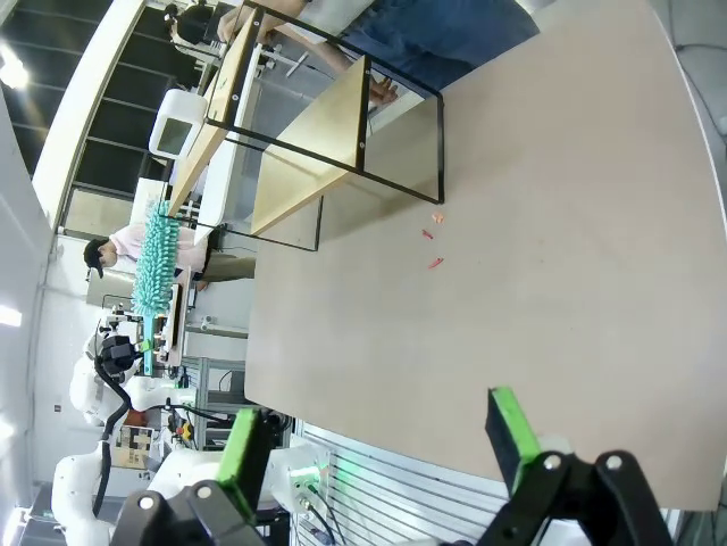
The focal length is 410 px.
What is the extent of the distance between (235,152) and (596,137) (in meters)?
1.93

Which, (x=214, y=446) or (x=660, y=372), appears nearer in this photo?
(x=660, y=372)

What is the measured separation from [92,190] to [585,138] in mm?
6065

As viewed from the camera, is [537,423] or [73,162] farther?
[73,162]

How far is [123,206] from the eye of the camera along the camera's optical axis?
505.2cm

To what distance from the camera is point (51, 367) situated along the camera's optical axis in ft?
14.47

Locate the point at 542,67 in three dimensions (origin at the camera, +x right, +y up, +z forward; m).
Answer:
(0.245, 0.293, 0.469)

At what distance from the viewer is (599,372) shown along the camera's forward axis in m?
0.36

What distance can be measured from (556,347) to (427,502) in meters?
0.46

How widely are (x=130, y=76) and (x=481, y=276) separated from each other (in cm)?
632.0

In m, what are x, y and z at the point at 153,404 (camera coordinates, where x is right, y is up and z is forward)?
(-1.235, -0.723, 2.107)

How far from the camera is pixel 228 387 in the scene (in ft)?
9.04

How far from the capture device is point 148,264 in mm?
856

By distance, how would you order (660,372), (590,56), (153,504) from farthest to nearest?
(590,56)
(660,372)
(153,504)

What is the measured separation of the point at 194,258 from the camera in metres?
2.38

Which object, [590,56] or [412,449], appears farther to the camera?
[412,449]

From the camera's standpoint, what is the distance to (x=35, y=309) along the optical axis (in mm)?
4158

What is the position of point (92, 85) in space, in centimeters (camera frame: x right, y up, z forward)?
(-379.0, 272.6, 433.0)

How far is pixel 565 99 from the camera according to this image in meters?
0.44

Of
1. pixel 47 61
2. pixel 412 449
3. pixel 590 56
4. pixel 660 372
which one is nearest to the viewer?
pixel 660 372

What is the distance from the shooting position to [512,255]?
0.48 metres

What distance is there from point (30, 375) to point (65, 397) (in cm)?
64.3

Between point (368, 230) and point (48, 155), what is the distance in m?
5.62
